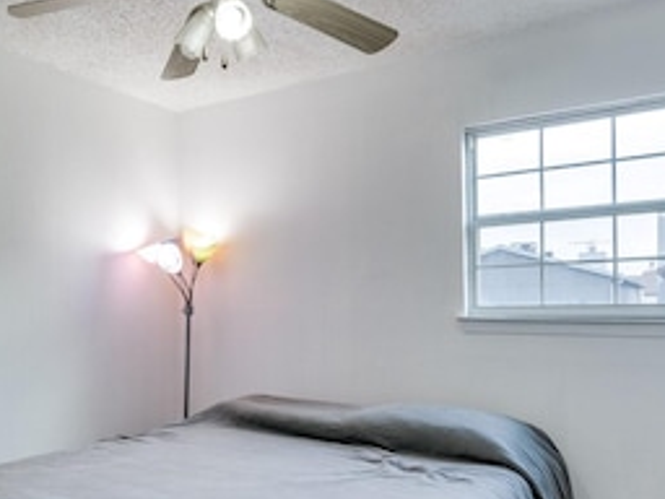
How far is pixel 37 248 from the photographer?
321 centimetres

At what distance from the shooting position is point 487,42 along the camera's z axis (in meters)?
3.37

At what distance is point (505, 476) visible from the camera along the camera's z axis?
2.38m

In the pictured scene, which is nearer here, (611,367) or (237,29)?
(237,29)

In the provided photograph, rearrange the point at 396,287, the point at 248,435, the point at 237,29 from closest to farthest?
the point at 237,29 < the point at 248,435 < the point at 396,287

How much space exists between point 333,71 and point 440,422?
1883 millimetres

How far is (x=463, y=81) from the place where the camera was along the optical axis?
3413mm

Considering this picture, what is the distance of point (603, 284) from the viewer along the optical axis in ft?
10.3

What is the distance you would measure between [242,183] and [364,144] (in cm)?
75

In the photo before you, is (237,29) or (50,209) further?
(50,209)

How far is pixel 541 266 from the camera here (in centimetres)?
327

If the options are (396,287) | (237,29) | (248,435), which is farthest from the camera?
(396,287)

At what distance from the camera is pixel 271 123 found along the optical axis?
390cm

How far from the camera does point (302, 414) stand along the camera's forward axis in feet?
9.67

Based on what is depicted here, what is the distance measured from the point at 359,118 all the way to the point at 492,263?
97 centimetres

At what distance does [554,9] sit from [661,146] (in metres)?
0.68

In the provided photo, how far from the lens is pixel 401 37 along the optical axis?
10.8ft

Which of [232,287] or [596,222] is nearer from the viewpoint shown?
[596,222]

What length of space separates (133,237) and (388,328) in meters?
1.49

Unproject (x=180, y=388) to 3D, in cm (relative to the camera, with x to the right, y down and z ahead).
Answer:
(-94, 85, 408)

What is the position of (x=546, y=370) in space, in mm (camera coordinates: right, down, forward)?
(850, 522, 3104)

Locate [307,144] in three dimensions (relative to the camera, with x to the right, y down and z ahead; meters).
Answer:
(-0.17, -0.53, 3.78)

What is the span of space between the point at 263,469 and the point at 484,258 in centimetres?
158
